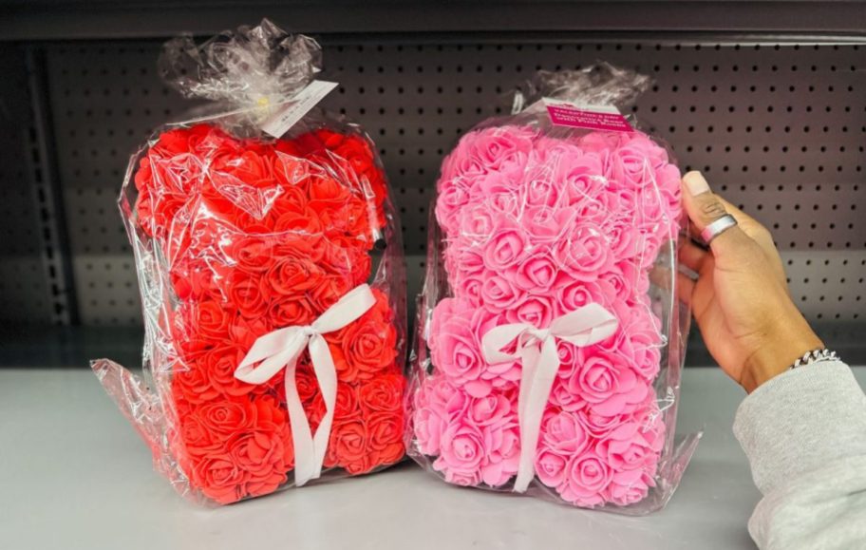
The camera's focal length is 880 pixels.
### what depth is the hang tag at (x=586, y=116) at
A: 57.5 centimetres
B: 152.8 centimetres
C: 93.7 centimetres
A

### Find the distance between the gathered plastic top at (x=241, y=65) and the camera.
A: 30.2 centimetres
B: 57.5 centimetres
B

### Range to the ribbon tail at (x=535, y=408)?
A: 23.7 centimetres
B: 51.9 centimetres
B

### what depth is the white ribbon bow at (x=322, y=366) at
A: 106.6 centimetres
B: 53.8 centimetres
B

